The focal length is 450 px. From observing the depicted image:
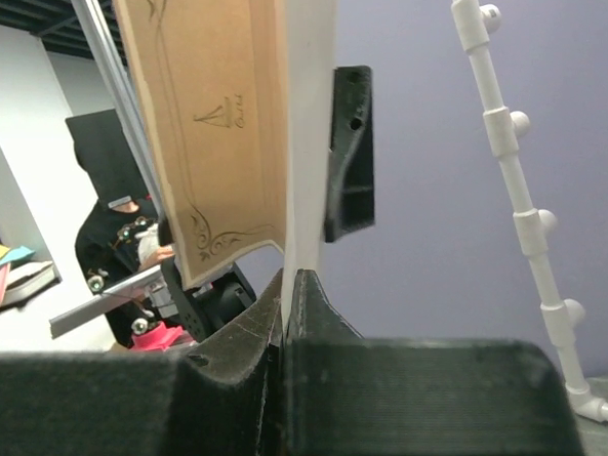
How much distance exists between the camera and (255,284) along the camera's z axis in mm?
851

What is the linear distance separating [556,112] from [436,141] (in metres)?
0.184

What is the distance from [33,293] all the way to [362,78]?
10.889 ft

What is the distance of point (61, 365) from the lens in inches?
1.31

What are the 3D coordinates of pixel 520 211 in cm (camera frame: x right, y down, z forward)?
(30.5, -2.3, 61.6)

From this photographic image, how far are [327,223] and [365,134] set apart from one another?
0.255 feet

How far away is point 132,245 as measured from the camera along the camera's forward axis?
163.3 cm

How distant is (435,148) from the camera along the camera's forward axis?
72.3 cm

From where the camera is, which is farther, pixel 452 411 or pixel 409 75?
pixel 409 75

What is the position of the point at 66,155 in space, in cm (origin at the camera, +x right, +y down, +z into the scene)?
(-189.1, -58.0, 356.2)

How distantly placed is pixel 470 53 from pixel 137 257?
4.507 feet

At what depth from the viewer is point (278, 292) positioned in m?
0.120

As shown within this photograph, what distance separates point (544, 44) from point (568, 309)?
39.6 centimetres

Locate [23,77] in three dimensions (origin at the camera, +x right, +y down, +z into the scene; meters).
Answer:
(-2.108, -1.132, 3.350)

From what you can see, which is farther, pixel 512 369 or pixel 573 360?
pixel 573 360

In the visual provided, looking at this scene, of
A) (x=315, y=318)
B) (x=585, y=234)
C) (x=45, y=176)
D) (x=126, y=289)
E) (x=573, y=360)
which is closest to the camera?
(x=315, y=318)

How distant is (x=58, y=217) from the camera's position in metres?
3.317

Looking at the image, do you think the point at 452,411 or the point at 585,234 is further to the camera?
the point at 585,234

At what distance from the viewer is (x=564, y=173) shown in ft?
2.260

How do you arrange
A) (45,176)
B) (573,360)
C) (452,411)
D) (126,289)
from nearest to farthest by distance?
(452,411) → (573,360) → (126,289) → (45,176)

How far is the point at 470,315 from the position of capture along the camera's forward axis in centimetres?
78.2

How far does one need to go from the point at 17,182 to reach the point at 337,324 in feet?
11.660

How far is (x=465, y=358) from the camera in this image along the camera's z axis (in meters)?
0.033
